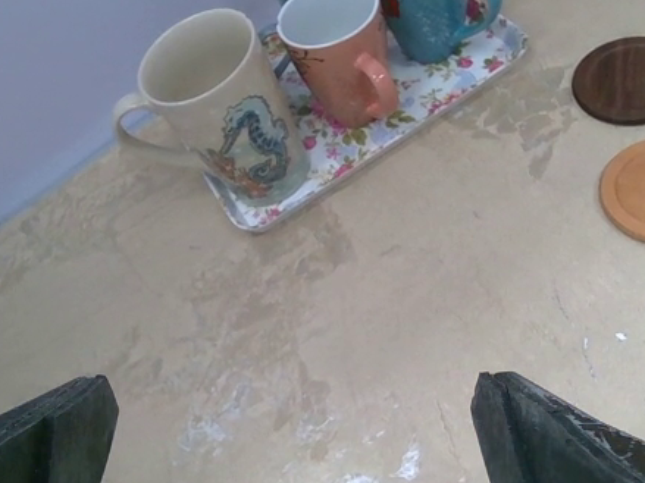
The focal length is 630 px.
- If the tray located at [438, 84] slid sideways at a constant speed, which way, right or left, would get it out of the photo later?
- left
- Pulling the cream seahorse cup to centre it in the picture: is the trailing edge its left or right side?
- left
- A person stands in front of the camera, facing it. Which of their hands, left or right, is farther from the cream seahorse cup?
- left
